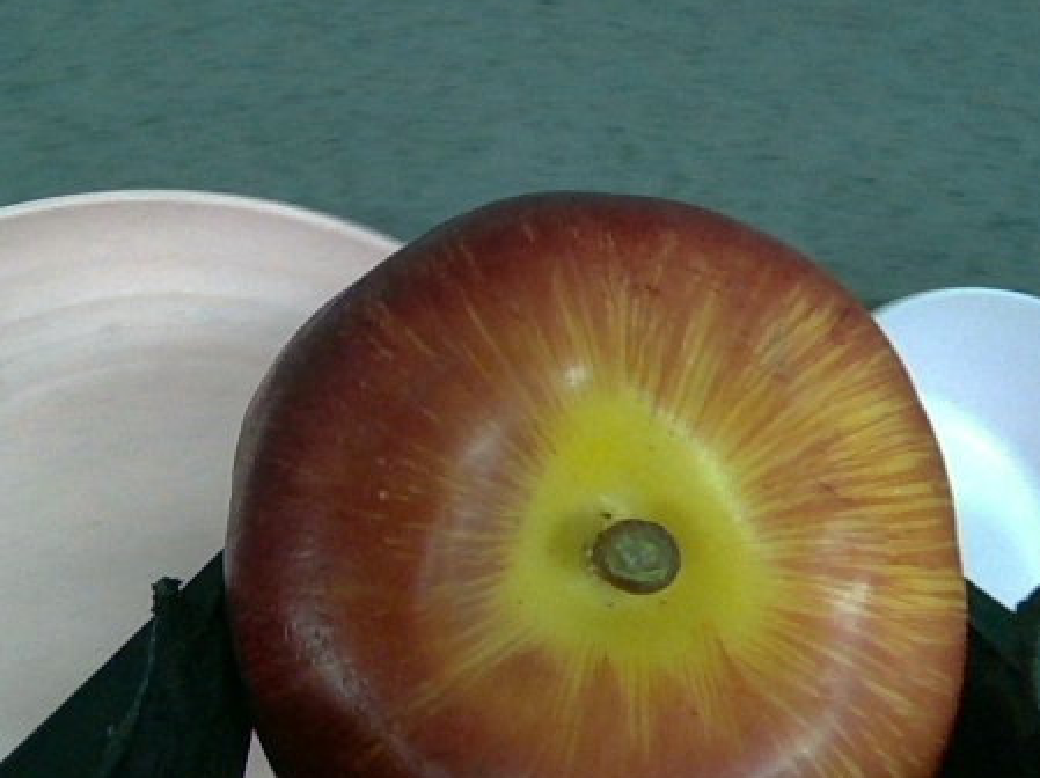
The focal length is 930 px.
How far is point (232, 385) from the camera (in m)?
0.211
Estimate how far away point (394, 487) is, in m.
0.077
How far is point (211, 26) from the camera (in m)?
0.248
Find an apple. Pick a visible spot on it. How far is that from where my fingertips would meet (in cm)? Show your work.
Where the fingertips would meet: pixel (574, 582), depth ≈ 10.2 cm
Apple: pixel (598, 596), depth ≈ 7.6 cm
Ahead = object depth − fingertip depth = 7.6 − 10.2 = -2.6 cm
Right of the fingertips ≈ -0.1 cm
Down from the fingertips ≈ -0.4 cm
Straight-line distance = √(ahead² + right² + down²) = √((-2.6)² + (-0.1)² + (-0.4)²) = 2.6 cm
